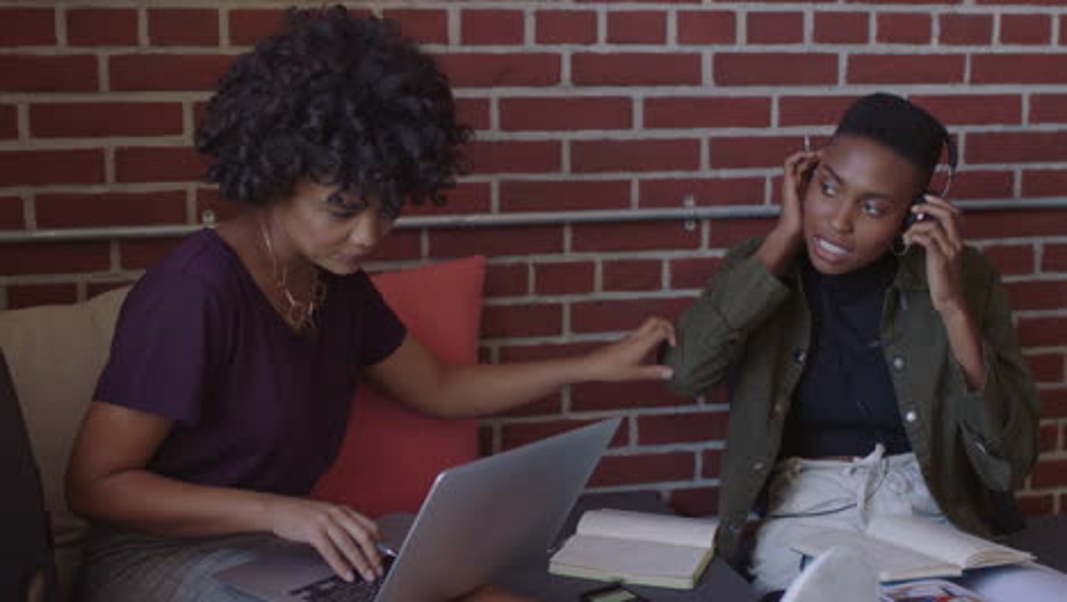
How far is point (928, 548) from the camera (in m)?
3.129
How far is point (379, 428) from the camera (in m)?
3.369
